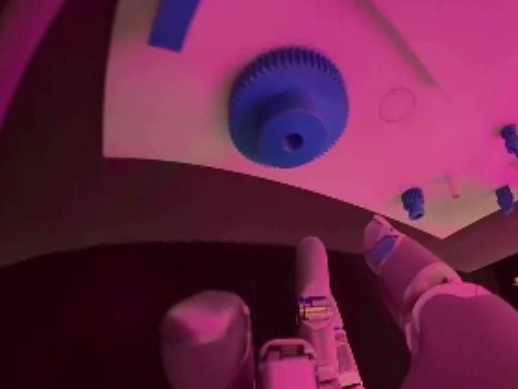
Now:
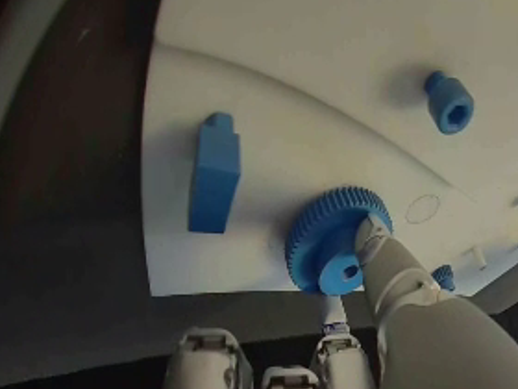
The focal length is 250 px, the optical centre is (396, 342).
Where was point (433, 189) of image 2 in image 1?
[409, 83]
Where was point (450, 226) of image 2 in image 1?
[424, 138]
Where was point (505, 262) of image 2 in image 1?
[480, 205]
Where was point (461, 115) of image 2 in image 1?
out of view
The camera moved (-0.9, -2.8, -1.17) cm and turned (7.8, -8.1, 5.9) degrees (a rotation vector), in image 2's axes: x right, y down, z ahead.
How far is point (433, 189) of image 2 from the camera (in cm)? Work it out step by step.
In image 1: (409, 83)
Lens distortion: too large to triangulate
Estimated depth ≈ 13.3 cm
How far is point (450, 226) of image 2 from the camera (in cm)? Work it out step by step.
In image 1: (424, 138)
Lens distortion: too large to triangulate
Estimated depth ≈ 17.8 cm
